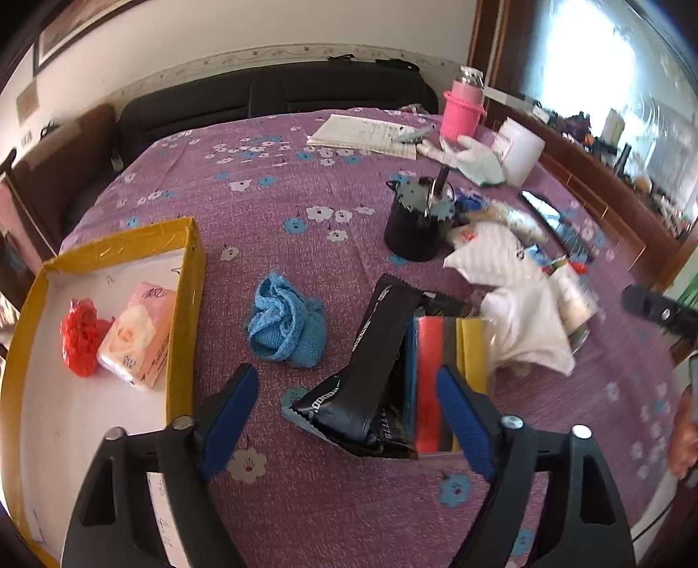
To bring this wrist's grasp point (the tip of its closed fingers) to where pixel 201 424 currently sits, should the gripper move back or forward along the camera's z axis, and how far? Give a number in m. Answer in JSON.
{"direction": "back", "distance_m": 0.064}

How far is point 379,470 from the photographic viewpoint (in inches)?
5.19

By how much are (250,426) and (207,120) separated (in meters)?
1.48

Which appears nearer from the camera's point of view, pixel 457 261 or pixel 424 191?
pixel 457 261

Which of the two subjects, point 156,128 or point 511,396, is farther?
point 156,128

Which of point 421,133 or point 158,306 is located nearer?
point 158,306

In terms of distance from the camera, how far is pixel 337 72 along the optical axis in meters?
1.07

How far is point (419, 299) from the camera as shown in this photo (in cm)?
15.6

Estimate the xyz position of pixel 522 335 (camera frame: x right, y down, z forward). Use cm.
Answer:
(10.8, 2.5, 13.9)

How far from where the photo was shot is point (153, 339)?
5.67 inches

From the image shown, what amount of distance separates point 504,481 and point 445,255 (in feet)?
0.76

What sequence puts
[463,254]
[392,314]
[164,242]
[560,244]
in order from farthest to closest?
[560,244] > [164,242] > [463,254] > [392,314]

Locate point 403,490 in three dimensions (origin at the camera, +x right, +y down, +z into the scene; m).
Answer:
(0.032, 0.114, 0.124)

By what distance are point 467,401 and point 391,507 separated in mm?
93

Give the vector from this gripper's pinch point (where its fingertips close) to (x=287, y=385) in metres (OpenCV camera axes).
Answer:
(-0.038, 0.024, 0.032)

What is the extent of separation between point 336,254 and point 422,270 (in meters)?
0.08

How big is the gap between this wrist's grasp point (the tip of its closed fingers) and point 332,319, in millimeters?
70

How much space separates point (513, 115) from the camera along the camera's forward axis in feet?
2.86

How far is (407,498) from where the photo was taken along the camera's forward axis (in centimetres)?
12.0

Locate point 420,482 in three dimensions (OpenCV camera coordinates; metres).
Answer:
(0.043, 0.112, 0.127)

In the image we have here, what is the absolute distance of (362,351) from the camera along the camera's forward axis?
0.14 meters

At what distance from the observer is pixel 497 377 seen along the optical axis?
0.17 meters

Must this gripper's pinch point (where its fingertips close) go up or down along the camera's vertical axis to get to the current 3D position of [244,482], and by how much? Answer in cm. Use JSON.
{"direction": "down", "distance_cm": 7.5}

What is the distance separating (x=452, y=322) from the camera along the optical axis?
14.0cm

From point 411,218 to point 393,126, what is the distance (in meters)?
0.40

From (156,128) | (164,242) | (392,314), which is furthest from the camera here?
(156,128)

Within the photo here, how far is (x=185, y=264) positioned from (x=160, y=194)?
23.9 cm
